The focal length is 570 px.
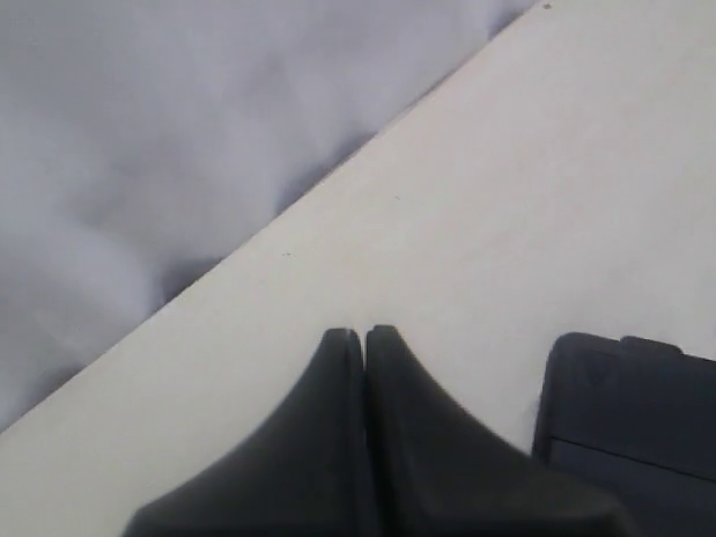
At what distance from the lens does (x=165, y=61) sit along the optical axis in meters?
0.385

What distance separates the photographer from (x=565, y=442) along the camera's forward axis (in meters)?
0.279

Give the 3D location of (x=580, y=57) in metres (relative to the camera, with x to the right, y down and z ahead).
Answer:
(0.216, -0.206, 0.551)

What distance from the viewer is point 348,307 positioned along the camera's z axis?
43.7cm

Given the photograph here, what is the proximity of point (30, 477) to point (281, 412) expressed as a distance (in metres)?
0.418

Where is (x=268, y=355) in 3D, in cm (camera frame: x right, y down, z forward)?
(-6.6, 6.5, 42.8)

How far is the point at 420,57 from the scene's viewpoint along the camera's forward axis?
0.543 m

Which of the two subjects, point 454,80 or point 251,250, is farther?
point 454,80

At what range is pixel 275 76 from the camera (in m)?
0.449

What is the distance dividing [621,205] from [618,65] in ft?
0.583

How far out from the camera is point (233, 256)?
1.655 feet

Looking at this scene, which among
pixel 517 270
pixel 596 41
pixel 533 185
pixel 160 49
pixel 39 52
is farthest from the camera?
pixel 596 41

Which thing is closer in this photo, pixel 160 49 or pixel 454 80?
pixel 160 49

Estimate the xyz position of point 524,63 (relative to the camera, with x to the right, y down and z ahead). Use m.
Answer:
(0.167, -0.207, 0.567)

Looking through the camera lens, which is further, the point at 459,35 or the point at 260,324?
the point at 459,35

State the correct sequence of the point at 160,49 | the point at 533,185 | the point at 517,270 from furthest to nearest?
the point at 533,185
the point at 517,270
the point at 160,49

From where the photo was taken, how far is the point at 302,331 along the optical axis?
17.11 inches

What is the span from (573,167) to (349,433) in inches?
17.31

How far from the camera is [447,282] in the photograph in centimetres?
42.8

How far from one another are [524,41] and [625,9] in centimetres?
10.4

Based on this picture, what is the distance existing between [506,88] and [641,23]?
15.1 cm

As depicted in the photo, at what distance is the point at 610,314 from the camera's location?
38.1 centimetres

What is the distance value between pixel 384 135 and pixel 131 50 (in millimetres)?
255
